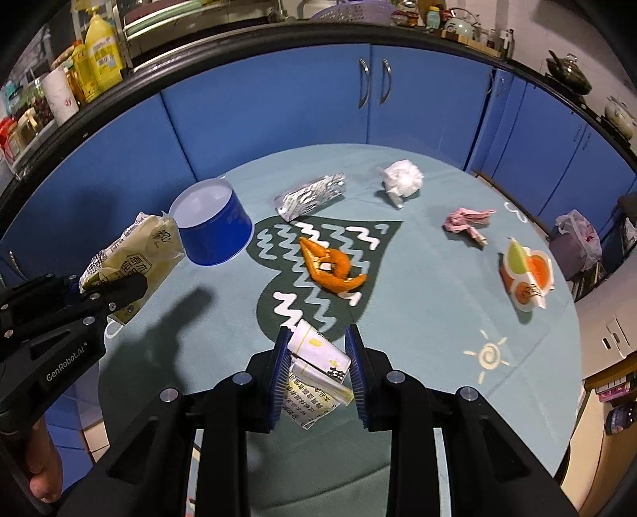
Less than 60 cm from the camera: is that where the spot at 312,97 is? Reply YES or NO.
YES
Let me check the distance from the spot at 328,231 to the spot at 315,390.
~0.173 m
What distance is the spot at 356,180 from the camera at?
The depth is 0.286 m.
